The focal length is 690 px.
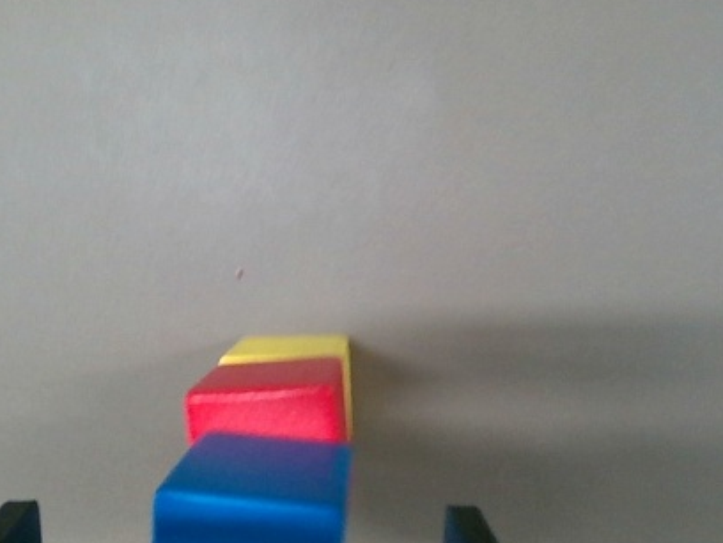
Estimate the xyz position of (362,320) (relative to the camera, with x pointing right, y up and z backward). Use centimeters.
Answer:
(0.0, -2.2, -31.5)

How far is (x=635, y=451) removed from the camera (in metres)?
0.317

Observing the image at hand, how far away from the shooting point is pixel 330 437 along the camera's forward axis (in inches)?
8.35

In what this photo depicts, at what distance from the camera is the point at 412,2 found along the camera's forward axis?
30.2 centimetres

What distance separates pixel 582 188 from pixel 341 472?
0.183m

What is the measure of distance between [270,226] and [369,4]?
0.351ft

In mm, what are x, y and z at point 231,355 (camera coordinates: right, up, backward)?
(-54, -35, -280)

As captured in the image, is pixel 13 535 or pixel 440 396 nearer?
pixel 13 535

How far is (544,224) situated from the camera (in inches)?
12.18

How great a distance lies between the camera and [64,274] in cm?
31.6

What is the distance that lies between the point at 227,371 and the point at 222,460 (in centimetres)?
6.1

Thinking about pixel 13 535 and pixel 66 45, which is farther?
pixel 66 45

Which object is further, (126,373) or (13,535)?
(126,373)

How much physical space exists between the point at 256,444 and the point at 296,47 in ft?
0.601

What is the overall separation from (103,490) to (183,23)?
0.225 m

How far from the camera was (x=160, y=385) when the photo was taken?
32.0 cm

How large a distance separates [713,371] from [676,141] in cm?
10.2

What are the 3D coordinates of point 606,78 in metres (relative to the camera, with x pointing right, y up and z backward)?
(0.104, 0.082, -0.304)

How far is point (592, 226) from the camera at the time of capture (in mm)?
309

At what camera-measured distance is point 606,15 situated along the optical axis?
30.1cm

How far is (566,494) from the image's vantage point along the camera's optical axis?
319 mm
